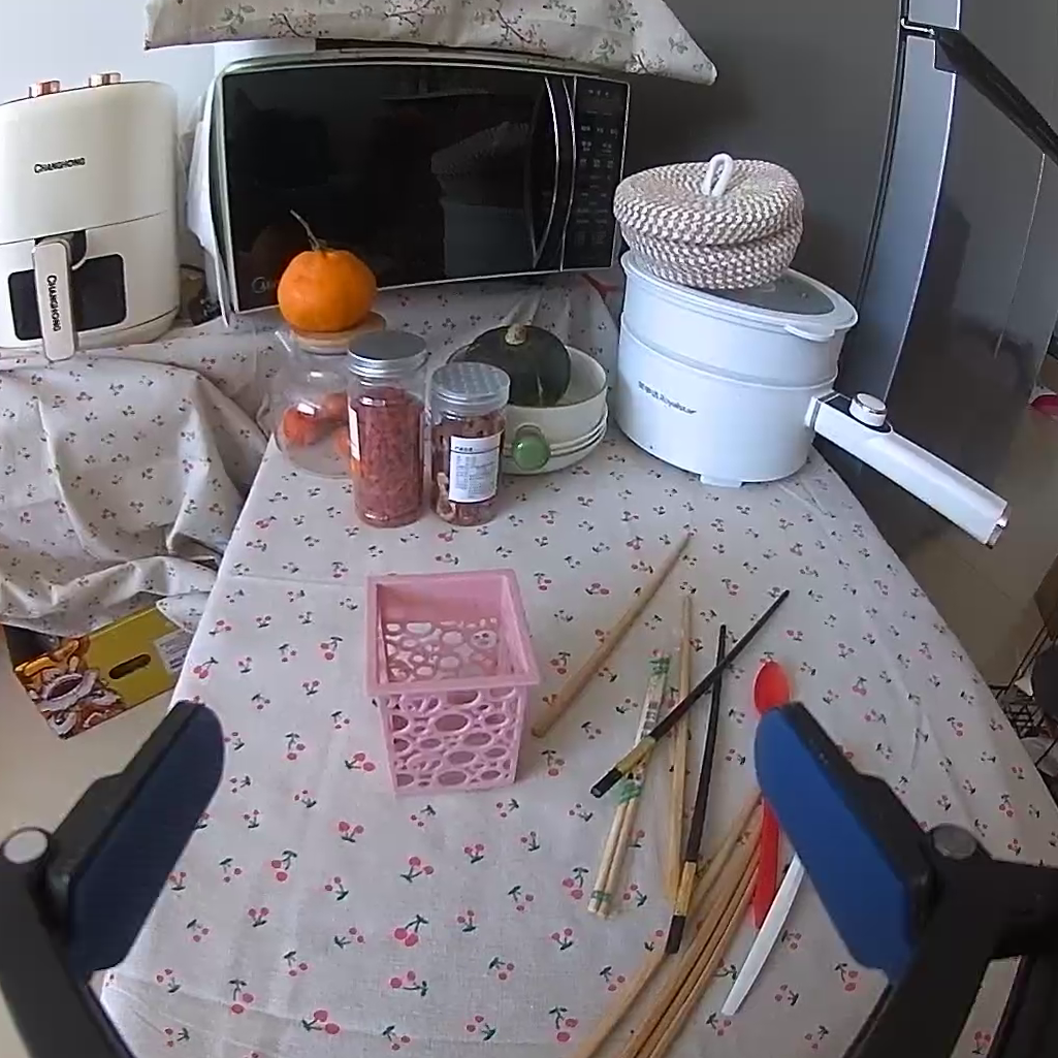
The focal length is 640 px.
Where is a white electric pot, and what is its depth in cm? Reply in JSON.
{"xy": [723, 391], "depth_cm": 50.8}
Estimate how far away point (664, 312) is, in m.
0.506
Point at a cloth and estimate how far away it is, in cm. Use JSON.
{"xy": [356, 979], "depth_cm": 23.8}
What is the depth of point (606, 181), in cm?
64.2
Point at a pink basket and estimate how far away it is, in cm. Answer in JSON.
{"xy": [448, 647], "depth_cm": 34.0}
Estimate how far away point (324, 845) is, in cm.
29.5
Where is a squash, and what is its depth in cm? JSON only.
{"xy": [327, 288], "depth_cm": 47.0}
